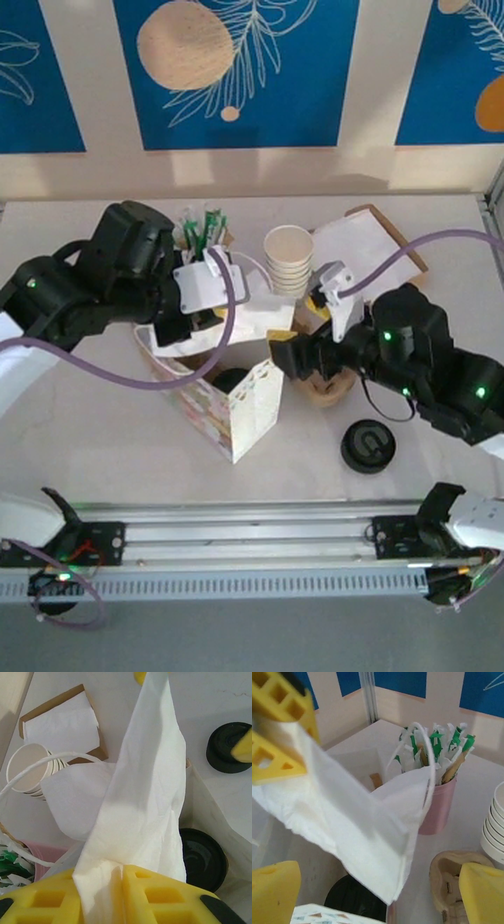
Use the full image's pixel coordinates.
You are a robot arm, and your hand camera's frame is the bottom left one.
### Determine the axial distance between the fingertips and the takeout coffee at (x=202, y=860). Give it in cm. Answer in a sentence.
The takeout coffee at (x=202, y=860) lies ahead of the gripper tips, along the gripper axis, by 13.1 centimetres.

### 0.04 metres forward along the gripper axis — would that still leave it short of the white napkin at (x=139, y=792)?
No.

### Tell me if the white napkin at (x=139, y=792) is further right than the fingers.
Yes.

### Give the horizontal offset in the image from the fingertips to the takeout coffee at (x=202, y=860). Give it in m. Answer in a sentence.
Measured left/right from the fingertips, the takeout coffee at (x=202, y=860) sits 0.122 metres to the right.

